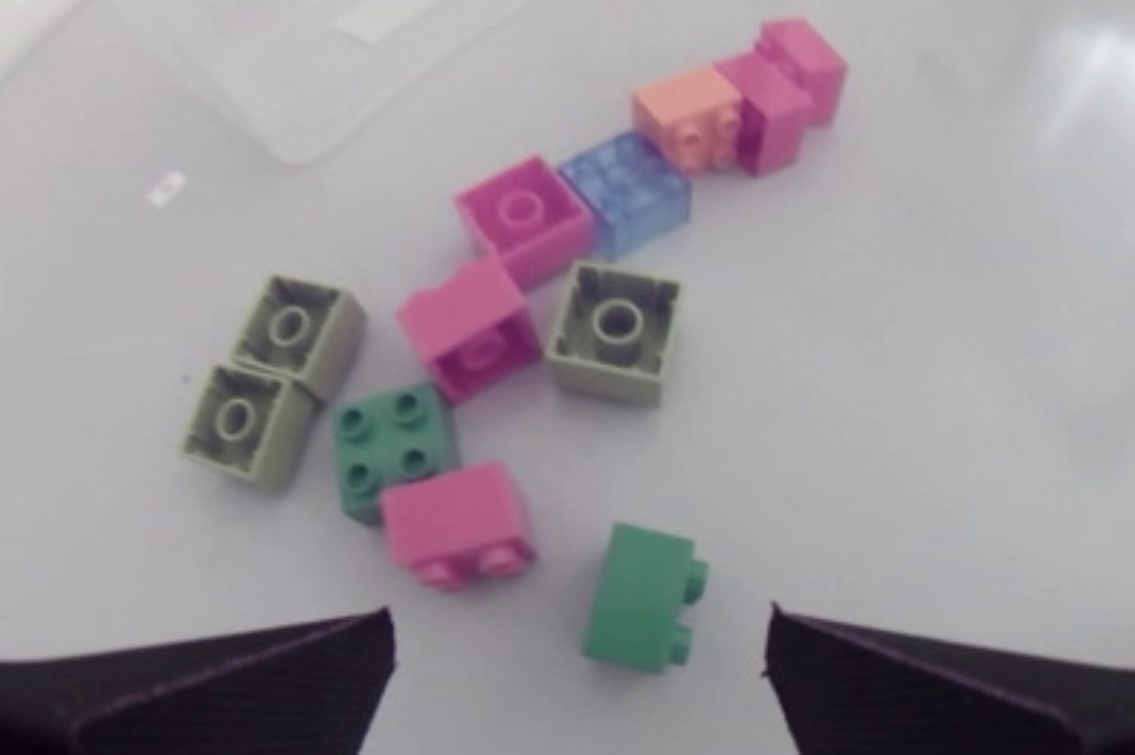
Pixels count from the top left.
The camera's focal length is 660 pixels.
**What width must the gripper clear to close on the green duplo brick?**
1.9 centimetres

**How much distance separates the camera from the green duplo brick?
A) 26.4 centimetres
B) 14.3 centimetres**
B) 14.3 centimetres

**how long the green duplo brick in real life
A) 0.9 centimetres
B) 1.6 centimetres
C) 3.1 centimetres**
C) 3.1 centimetres

